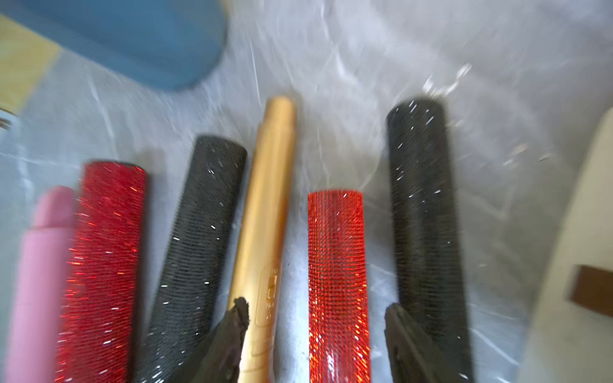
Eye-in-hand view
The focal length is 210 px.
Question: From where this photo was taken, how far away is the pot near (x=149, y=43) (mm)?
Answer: It's 150 mm away.

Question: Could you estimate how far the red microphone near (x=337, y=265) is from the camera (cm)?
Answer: It's roughly 13.1 cm from the lens.

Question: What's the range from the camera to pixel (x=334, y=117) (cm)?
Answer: Depth: 18.3 cm.

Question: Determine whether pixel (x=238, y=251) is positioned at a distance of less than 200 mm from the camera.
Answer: Yep.

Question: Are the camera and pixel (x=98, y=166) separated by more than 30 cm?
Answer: Nope.

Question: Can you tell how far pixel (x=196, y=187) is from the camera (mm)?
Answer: The camera is 151 mm from pixel (x=196, y=187).

